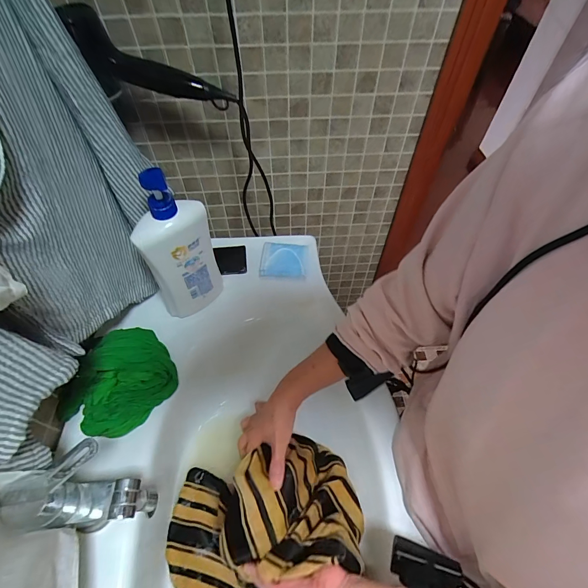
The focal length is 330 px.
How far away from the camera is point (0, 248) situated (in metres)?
0.344

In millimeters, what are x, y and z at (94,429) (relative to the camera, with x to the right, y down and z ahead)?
(-271, 184, 453)

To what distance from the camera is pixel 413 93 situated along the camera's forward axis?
0.649 m

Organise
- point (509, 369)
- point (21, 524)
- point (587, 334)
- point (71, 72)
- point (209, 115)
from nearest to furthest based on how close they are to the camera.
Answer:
point (587, 334)
point (509, 369)
point (21, 524)
point (71, 72)
point (209, 115)

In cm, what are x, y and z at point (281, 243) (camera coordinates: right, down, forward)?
(-2.7, -11.2, 73.5)

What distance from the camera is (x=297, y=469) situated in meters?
0.466

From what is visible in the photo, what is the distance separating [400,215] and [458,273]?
63.1cm

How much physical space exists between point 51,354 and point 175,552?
15.07 inches

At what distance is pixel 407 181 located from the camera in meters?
0.802

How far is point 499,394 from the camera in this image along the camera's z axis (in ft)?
0.894

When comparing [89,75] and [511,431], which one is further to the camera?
[89,75]

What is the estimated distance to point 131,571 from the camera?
48.0 cm

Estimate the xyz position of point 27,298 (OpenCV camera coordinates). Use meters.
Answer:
(-0.307, 0.005, 0.382)

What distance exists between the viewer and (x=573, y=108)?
0.208m

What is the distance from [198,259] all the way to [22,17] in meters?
0.325

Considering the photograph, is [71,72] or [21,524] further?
[71,72]

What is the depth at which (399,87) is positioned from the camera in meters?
0.634

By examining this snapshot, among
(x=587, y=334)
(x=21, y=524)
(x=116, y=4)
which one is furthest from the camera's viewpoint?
(x=116, y=4)

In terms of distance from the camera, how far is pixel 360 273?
1105 mm

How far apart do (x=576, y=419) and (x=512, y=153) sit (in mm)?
184

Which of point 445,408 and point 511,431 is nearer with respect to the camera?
point 511,431

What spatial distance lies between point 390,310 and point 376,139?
1.547 feet

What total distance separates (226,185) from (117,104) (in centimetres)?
26.3
